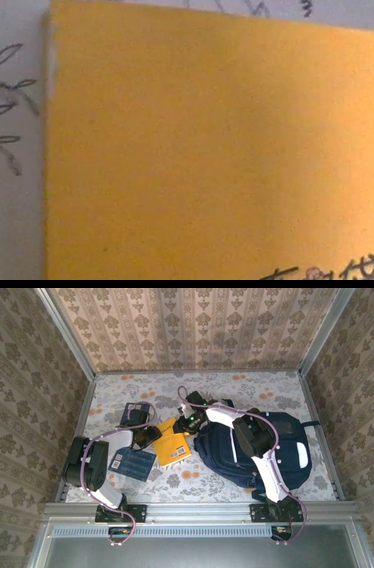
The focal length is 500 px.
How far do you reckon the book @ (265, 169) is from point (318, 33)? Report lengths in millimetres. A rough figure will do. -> approximately 25 mm
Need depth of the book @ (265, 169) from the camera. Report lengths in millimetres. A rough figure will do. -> approximately 89 mm
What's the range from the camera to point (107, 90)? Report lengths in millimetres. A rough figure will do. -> approximately 76 mm
